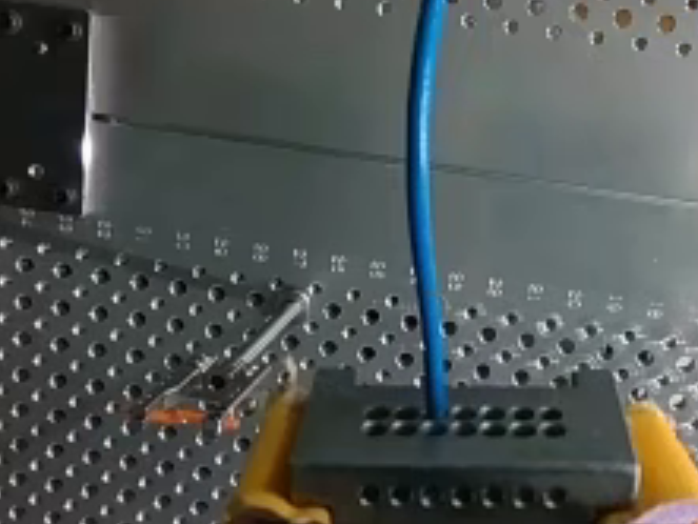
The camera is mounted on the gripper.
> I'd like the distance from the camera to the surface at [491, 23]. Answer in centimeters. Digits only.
44.3
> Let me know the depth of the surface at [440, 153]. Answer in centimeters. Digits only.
46.0
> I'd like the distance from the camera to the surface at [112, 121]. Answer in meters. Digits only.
0.488
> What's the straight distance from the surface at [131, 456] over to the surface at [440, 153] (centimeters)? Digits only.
23.4
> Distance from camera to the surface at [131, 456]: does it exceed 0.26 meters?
Yes
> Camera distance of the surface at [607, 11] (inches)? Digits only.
17.0
